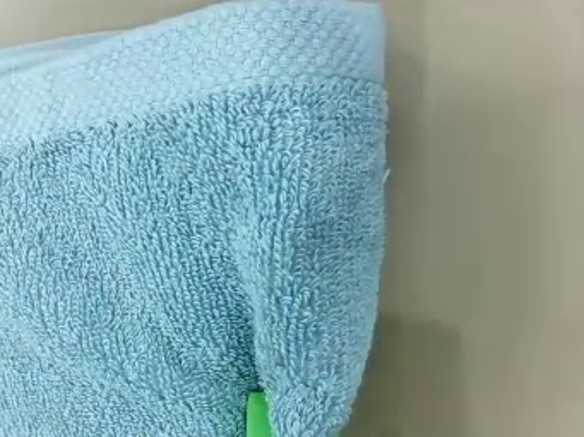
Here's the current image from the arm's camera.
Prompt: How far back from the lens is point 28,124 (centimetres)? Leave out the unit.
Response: 15.0

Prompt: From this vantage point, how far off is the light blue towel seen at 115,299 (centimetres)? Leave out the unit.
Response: 14.8

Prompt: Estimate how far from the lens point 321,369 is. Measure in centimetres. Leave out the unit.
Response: 12.7

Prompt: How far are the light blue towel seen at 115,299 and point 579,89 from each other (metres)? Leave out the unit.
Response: 0.127

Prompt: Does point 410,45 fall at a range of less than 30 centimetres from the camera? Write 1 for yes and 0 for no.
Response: 1

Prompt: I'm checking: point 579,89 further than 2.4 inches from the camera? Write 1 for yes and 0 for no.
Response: 1

